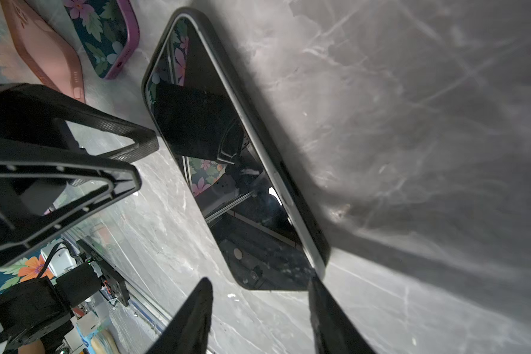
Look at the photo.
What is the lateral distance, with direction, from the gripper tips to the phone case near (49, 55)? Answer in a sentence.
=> The lateral shift required before the jaws line up with the phone case near (49, 55) is 21.8 centimetres left.
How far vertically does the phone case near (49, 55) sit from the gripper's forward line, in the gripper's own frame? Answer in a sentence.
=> The gripper's vertical error to the phone case near (49, 55), expressed in its own frame, is 9.7 centimetres up.
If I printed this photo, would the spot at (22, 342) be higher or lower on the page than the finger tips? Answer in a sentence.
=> In the photo, the spot at (22, 342) appears lower than the finger tips.
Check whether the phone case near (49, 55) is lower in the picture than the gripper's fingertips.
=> No.
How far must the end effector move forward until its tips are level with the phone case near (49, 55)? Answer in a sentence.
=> The forward distance from the fingertips along the gripper's pointing direction to the phone case near (49, 55) is 18.3 centimetres.
